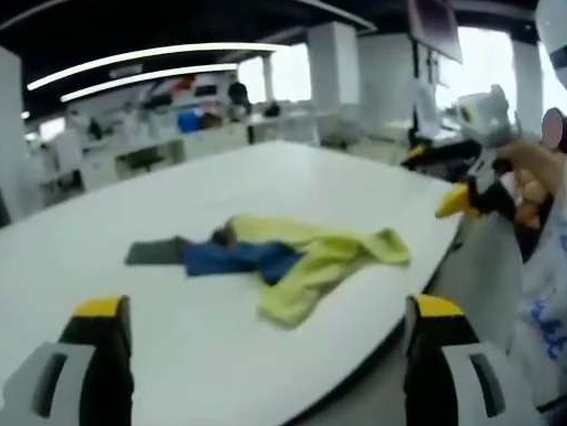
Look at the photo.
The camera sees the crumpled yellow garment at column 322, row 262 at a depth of sixteen inches.
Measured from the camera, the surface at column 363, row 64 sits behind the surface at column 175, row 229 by one hundred fifty-five inches.
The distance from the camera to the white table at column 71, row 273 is fifteen inches.
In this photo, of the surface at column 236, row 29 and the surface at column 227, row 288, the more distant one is the surface at column 236, row 29.
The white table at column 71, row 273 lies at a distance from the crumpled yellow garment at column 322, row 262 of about twenty-three inches.
